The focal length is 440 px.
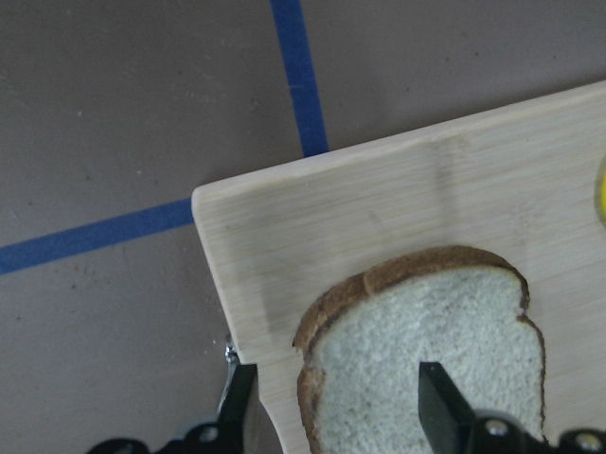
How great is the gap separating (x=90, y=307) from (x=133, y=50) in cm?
9.7

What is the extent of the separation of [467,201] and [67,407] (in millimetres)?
183

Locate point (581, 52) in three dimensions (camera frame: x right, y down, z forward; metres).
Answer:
(0.108, -0.068, 0.172)

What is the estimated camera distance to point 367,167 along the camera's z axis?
0.516 feet

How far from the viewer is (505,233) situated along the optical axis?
0.176 metres

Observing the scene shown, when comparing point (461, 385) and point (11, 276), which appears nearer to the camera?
point (11, 276)

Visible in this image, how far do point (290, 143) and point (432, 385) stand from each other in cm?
9.6

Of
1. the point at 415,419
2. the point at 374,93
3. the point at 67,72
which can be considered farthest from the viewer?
the point at 415,419

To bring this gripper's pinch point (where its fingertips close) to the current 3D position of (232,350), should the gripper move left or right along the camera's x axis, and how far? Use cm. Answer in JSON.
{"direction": "left", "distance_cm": 4.2}

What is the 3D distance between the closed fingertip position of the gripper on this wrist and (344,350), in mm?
14

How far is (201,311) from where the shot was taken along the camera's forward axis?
17.9 cm

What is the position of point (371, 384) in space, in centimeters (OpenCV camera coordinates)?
(2.5, 6.3, 17.3)

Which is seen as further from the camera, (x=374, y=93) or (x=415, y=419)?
(x=415, y=419)

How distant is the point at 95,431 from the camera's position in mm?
188

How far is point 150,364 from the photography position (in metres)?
0.182

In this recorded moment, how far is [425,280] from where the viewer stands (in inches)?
6.34

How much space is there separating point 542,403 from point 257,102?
7.14 inches

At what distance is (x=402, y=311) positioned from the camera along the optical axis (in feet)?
0.542

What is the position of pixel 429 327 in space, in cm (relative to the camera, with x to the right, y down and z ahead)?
(4.7, 4.0, 17.0)

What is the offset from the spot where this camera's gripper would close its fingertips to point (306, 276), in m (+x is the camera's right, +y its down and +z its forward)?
(-0.012, -0.040, 0.006)

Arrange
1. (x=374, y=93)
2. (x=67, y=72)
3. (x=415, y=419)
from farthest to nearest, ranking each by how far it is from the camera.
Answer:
(x=415, y=419) > (x=374, y=93) > (x=67, y=72)

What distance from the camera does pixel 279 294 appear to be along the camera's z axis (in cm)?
16.6

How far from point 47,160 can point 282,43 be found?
0.294ft

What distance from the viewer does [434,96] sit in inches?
6.57

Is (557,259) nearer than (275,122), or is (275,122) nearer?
(275,122)

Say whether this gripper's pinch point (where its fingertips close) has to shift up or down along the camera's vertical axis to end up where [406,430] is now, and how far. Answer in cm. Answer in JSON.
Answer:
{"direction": "down", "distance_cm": 2.8}

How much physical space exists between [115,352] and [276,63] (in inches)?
5.10
